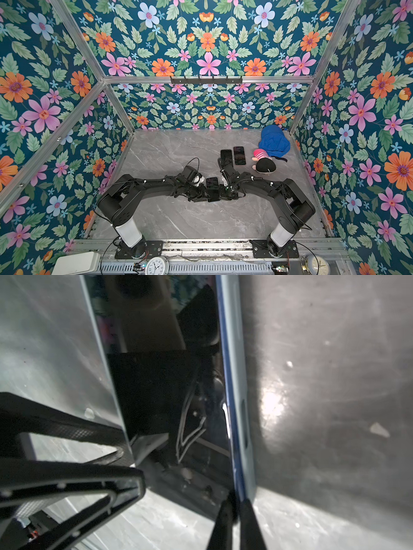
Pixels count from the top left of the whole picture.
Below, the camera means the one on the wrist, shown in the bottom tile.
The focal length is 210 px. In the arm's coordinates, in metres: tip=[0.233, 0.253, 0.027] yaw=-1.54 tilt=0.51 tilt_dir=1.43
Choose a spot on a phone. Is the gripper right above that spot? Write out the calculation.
Phone: at (167, 390)
Going straight down, the gripper lands at: (245, 485)
Error right in the picture ≈ -0.039 m
Error up in the picture ≈ 0.045 m
Picture right, in the arm's axes = (cos(yaw), sin(yaw)) = (cos(-1.54), sin(-1.54)) = (0.031, -1.000)
Picture up, in the arm's axes = (-sin(yaw), cos(yaw)) = (1.000, 0.031)
Move = error right × picture right + error up × picture up = -0.039 × (0.031, -1.000) + 0.045 × (1.000, 0.031) = (0.044, 0.040) m
Goal = tip + move = (0.233, 0.253) + (0.044, 0.040) = (0.277, 0.293) m
Length of the move = √(0.044² + 0.040²) = 0.059 m
Lined up (within 0.02 m)? 0.059 ≥ 0.02, so no
